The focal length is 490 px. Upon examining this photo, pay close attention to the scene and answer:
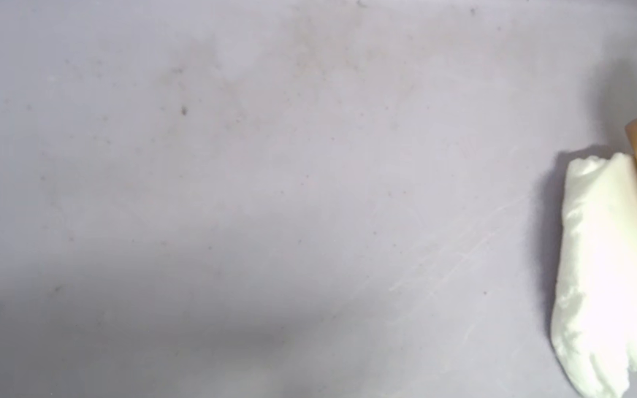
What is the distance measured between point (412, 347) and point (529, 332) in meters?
0.052

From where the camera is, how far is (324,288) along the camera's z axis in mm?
132

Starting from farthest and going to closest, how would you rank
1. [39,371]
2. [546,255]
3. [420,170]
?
1. [546,255]
2. [420,170]
3. [39,371]

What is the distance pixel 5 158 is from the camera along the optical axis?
100 mm

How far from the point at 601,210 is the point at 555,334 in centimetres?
4.5

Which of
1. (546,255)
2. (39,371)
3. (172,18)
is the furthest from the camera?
(546,255)

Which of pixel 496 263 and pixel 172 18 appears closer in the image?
pixel 172 18

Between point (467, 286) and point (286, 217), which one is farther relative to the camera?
point (467, 286)

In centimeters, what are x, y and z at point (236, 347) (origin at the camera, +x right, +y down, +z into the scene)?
(-2.0, 3.4, 11.8)

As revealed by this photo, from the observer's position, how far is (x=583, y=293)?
0.560 ft

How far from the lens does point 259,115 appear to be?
0.424 feet

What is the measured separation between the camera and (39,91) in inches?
4.11

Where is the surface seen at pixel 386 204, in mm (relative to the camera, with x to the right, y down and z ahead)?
(21, 2, 146)

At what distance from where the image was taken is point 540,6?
197 mm

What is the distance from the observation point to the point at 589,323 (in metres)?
0.171

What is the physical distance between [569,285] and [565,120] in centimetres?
6.3

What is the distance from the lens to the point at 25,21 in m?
0.105

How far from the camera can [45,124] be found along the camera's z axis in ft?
0.342

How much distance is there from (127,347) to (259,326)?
1.21 inches

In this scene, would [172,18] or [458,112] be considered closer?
[172,18]

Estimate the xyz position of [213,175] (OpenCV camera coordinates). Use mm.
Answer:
(-25, -5, 121)

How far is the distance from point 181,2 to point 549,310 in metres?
0.154
